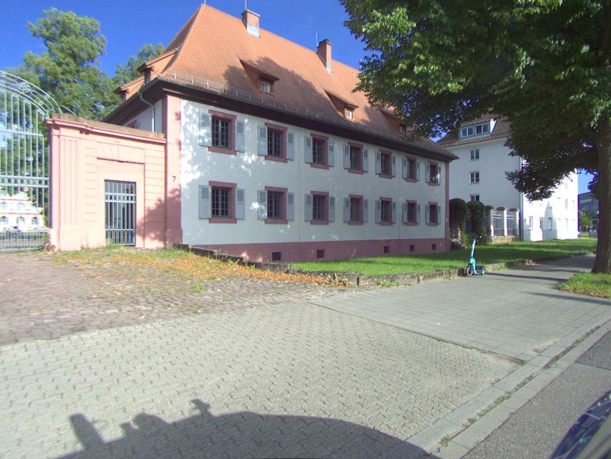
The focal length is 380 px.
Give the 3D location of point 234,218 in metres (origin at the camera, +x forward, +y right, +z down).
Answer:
(16.91, -3.21, -0.45)

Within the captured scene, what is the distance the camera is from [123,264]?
420 inches

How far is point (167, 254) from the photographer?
43.6 ft

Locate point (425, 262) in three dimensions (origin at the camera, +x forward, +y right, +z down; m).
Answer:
(15.60, 4.88, 1.29)

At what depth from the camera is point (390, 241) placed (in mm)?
25019

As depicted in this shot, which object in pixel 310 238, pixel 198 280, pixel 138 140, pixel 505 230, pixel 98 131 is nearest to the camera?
pixel 198 280

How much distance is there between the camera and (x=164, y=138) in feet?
48.5

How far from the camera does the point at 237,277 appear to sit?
9.53 m

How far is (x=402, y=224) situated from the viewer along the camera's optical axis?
1027 inches

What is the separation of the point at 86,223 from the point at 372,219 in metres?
16.0

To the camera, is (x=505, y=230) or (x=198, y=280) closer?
(x=198, y=280)

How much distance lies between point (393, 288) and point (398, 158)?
18.2m

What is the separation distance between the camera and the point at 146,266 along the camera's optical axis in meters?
10.4

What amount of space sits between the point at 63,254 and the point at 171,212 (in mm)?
4112

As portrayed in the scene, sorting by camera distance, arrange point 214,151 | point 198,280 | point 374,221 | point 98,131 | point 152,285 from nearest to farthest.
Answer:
1. point 152,285
2. point 198,280
3. point 98,131
4. point 214,151
5. point 374,221

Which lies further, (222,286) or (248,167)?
(248,167)

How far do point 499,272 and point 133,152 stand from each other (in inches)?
540

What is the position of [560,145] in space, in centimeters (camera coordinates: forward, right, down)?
(1940, 1272, -403)

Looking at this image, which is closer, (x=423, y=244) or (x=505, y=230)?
(x=423, y=244)

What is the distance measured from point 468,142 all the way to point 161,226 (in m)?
41.7

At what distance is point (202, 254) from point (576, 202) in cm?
6237

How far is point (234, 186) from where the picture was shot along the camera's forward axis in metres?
16.9

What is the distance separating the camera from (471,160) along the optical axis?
1843 inches
